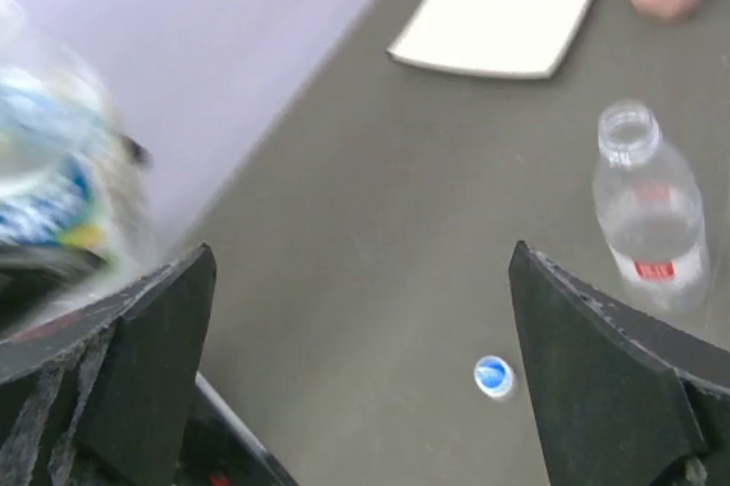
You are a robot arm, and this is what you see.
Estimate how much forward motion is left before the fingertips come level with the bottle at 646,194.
It's 5.3 inches.
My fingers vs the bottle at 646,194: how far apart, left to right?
Should be 6.3 inches right.
